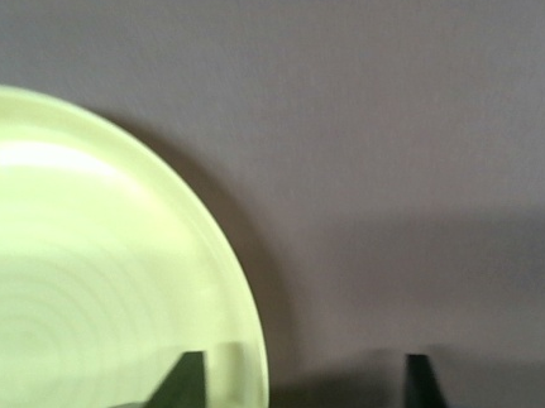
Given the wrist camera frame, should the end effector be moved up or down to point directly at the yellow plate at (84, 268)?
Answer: up
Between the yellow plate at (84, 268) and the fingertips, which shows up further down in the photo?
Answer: the fingertips
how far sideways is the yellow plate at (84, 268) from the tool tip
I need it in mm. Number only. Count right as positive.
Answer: -75
